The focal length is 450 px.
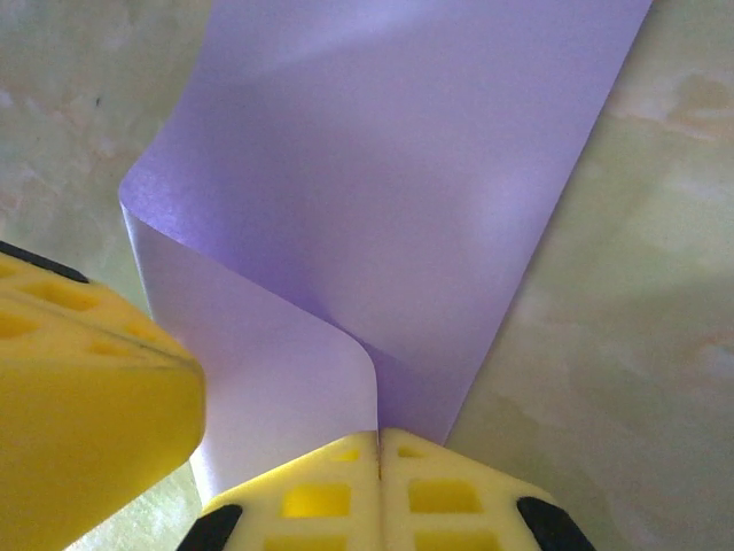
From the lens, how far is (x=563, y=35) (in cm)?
8.0

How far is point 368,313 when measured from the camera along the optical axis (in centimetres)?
9.7

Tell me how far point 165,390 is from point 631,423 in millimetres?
77

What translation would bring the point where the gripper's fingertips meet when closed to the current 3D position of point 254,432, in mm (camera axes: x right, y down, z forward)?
(-31, 2, 18)

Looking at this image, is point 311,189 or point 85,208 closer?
point 311,189

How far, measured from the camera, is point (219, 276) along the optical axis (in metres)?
0.12

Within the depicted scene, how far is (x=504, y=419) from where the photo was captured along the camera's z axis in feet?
0.28

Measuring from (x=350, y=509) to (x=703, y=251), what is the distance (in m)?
0.07

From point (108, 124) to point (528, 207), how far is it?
0.405 ft

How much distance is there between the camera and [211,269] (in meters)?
0.12

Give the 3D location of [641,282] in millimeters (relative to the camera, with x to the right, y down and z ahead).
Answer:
(46, 1, 76)

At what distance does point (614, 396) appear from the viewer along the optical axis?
78mm

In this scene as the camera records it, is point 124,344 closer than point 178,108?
Yes

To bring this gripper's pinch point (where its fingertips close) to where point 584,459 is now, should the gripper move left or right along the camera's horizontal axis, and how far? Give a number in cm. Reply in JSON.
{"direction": "right", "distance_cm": 3.7}

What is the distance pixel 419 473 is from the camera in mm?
71

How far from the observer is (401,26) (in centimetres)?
9.3

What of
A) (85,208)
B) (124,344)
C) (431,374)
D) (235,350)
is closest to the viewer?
(124,344)

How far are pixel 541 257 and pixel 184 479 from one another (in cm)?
10.9

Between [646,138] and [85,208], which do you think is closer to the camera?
[646,138]

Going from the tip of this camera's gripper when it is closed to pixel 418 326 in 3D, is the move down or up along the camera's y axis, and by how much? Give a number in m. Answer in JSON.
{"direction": "up", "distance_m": 0.026}

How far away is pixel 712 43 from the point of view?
7.1cm

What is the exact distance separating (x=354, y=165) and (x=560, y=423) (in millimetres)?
66

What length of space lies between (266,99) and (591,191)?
0.08m

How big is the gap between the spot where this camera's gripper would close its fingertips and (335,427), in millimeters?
13

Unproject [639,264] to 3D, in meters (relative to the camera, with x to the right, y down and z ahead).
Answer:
(0.046, -0.002, 0.076)

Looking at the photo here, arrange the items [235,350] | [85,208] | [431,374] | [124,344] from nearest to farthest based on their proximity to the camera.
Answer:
[124,344], [431,374], [235,350], [85,208]

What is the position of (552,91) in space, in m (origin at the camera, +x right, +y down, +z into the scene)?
(0.033, -0.034, 0.081)
